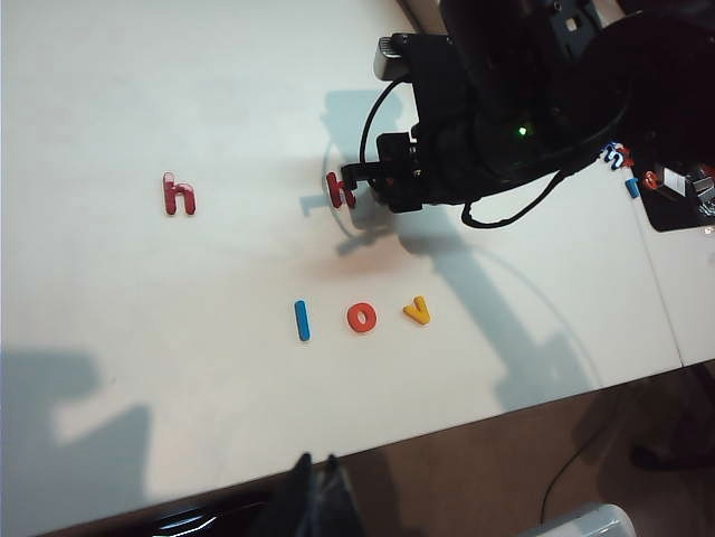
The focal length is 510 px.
| farther from camera (the spot at [429, 225] vs the spot at [440, 76]) | spot at [429, 225] |
| farther from camera (the spot at [291, 298] vs the spot at [55, 319]) | spot at [291, 298] |
| farther from camera (the spot at [366, 432] vs the spot at [184, 468]) | spot at [366, 432] |
| distance camera to the spot at [525, 252] (meters) | 0.52 |
| distance the spot at [440, 76] to the spot at [55, 319] (meters) | 0.31 |
